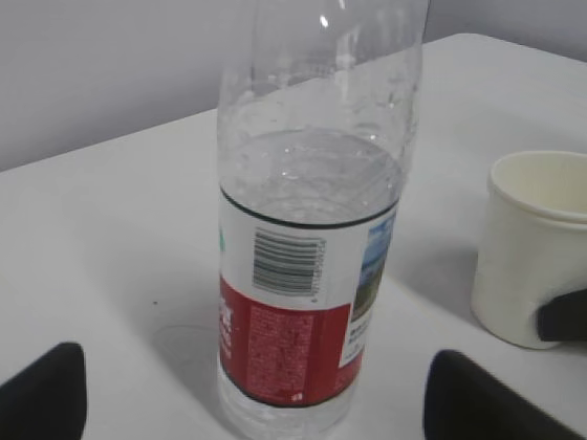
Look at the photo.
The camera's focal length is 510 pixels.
For 'the gripper does not have the cup on its ___ side' to be accurate in the camera view, which word goes in the blank, right or left?
1. left
2. right
1.
Would a depth camera at this viewpoint give the bottle at x=304, y=149 a lesser depth reading than the cup?
1. no
2. yes
2.
In a y-up frame laid over the photo, is the y component of the offset vector from the barcode toward the bottle at x=304, y=149 positive or negative?
1. positive
2. negative
1.
If the camera were focused on the bottle at x=304, y=149, would switching to the cup mean focusing nearer?
1. yes
2. no
2.
Once the image is turned upside down by a half-turn rotation, is the cup on the left or right of the bottle at x=304, y=149?
1. left
2. right
1.
After applying np.flipud to the image, which would appear lower, the barcode or the bottle at x=304, y=149?
1. the bottle
2. the barcode
1.
